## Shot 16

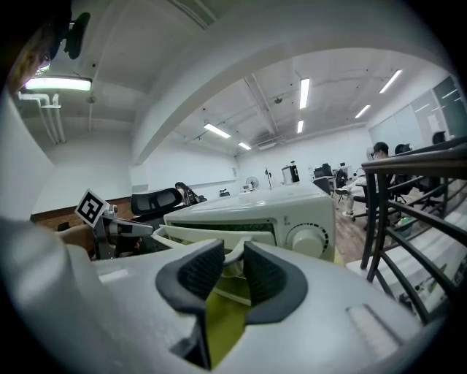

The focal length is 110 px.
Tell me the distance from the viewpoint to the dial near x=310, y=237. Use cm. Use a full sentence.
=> From the lens, the dial near x=310, y=237 is about 11 cm away.
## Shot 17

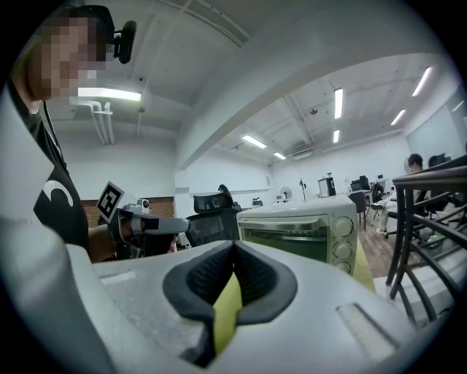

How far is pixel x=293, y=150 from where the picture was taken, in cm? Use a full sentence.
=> From where the picture was taken, pixel x=293, y=150 is about 530 cm away.
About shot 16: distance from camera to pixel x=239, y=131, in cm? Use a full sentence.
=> From the lens, pixel x=239, y=131 is about 452 cm away.
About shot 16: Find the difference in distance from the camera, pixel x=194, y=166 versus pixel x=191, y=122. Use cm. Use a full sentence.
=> Subtracting the depth of pixel x=191, y=122 from that of pixel x=194, y=166 gives 87 cm.
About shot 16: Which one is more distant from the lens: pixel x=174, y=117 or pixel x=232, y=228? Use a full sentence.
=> Of pixel x=174, y=117 and pixel x=232, y=228, the more distant from the viewpoint is pixel x=174, y=117.
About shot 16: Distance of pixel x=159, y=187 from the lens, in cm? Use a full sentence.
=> Measured from the camera, pixel x=159, y=187 is 267 cm away.
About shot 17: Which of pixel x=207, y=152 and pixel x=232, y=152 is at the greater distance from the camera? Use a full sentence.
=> Between pixel x=207, y=152 and pixel x=232, y=152, the object deeper in the scene is pixel x=232, y=152.
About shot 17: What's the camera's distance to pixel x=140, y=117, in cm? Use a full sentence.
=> In camera coordinates, pixel x=140, y=117 has a depth of 171 cm.
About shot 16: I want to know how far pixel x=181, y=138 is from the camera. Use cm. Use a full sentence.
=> The range from the camera to pixel x=181, y=138 is 336 cm.
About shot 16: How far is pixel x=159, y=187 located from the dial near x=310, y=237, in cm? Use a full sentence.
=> The actual distance between pixel x=159, y=187 and the dial near x=310, y=237 is close to 335 cm.
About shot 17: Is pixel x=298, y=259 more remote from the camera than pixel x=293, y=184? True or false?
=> false
